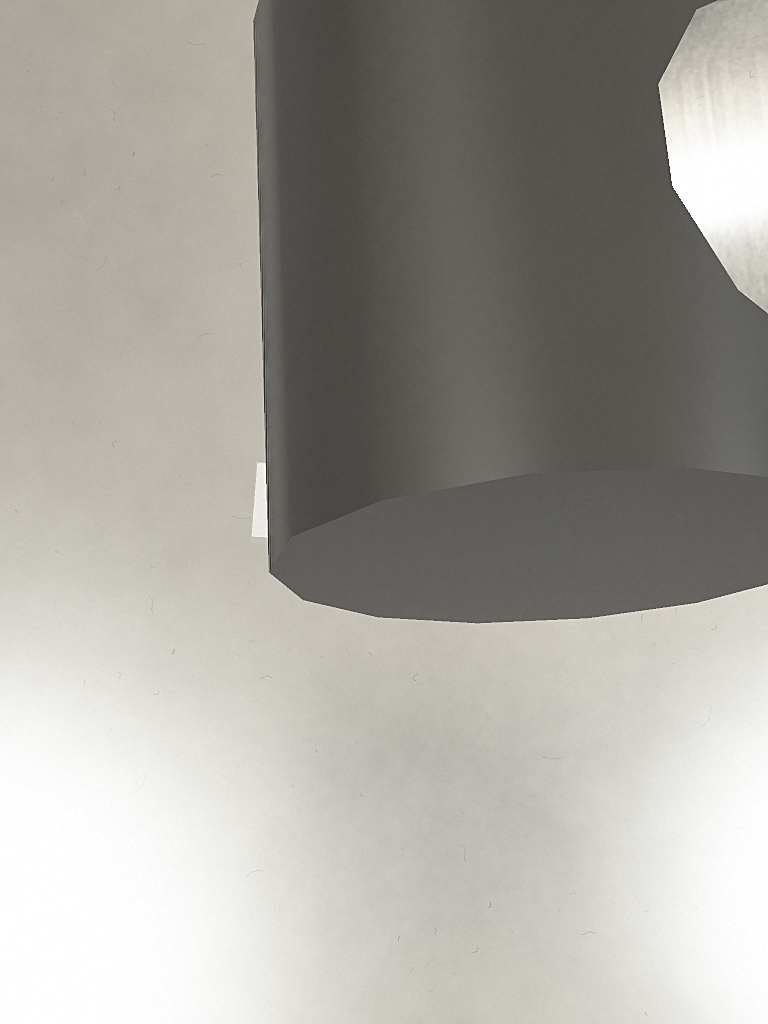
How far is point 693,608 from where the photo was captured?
81.1cm

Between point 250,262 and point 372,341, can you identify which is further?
point 250,262

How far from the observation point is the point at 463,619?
0.32 meters

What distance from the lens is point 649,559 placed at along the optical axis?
282 mm

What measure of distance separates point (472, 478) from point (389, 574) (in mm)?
56

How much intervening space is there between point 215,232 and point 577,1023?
470 millimetres

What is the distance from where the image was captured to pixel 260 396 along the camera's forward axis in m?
0.84

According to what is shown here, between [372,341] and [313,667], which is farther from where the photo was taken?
[313,667]

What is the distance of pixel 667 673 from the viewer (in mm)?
801

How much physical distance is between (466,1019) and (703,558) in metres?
0.53

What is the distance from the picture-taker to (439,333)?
24.0 centimetres

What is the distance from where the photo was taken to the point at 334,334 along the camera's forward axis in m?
0.25

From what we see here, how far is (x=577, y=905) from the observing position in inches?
30.20

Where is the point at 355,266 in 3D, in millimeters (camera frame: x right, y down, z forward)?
(-5, -41, 252)

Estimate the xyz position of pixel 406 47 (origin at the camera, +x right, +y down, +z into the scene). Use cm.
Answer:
(0.4, -7.8, 25.6)

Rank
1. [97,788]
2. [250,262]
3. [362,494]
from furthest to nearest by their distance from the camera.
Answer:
[250,262] > [97,788] > [362,494]

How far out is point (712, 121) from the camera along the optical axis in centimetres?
24.4

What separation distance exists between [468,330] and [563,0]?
0.197 feet

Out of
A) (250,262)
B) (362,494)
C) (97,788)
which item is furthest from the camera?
(250,262)

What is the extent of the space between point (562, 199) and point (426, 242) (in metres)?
0.02

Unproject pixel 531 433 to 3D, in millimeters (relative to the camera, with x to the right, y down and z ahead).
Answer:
(22, -12, 230)

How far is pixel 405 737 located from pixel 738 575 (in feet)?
1.67
